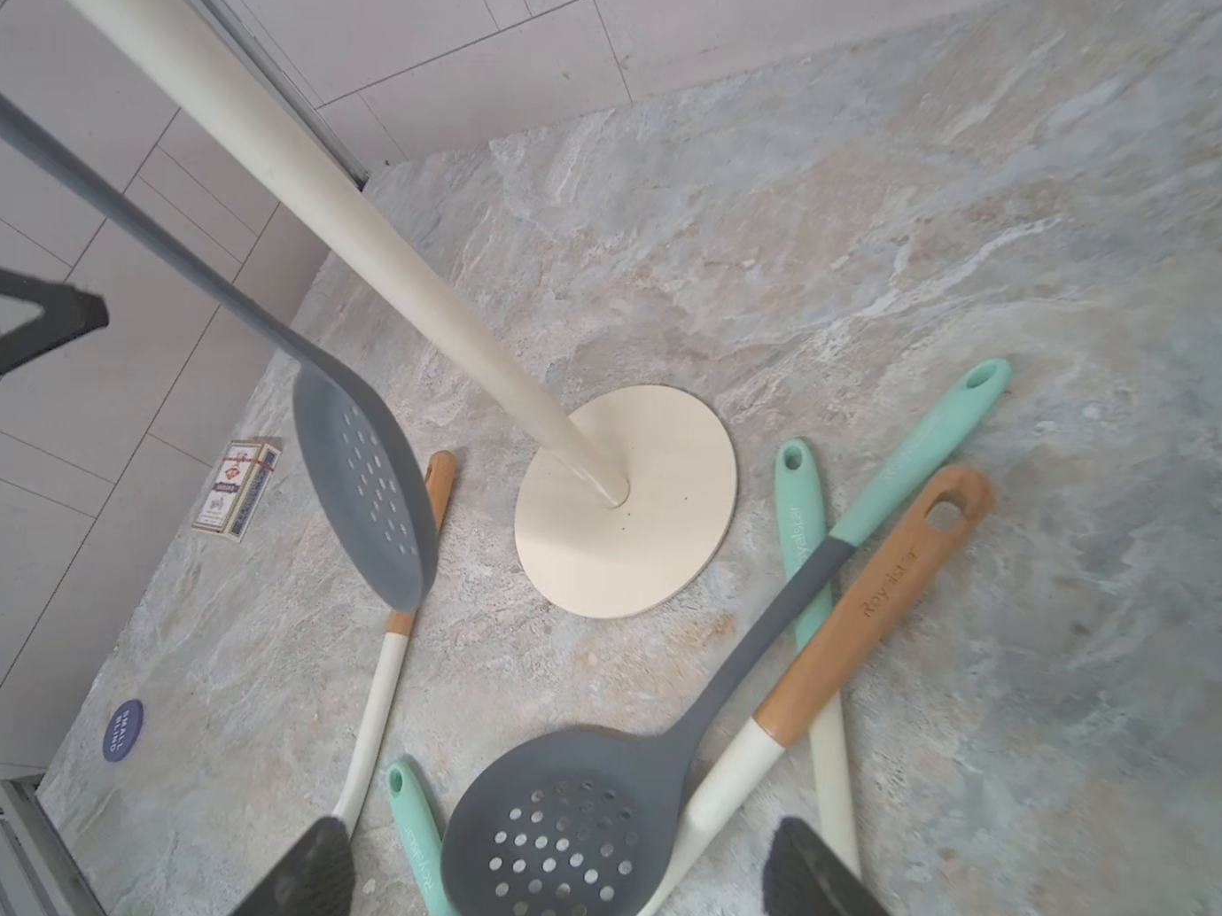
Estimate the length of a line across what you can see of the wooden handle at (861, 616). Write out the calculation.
Real size ≈ 12.7 cm
Endpoints: (767, 732), (979, 472)
Size in pixels = √((979 − 767)² + (732 − 472)²) = 335 px
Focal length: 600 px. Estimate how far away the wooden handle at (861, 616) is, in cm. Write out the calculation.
Depth = focal length × real size / size in pixels = 600 × 12.7 / 335 = 22.7 cm
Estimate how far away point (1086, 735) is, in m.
0.218
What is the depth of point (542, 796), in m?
0.296
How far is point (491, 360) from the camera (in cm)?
24.1
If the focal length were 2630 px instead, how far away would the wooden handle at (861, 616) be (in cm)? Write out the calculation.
Depth = focal length × real size / size in pixels = 2630 × 12.7 / 335 = 99.7 cm
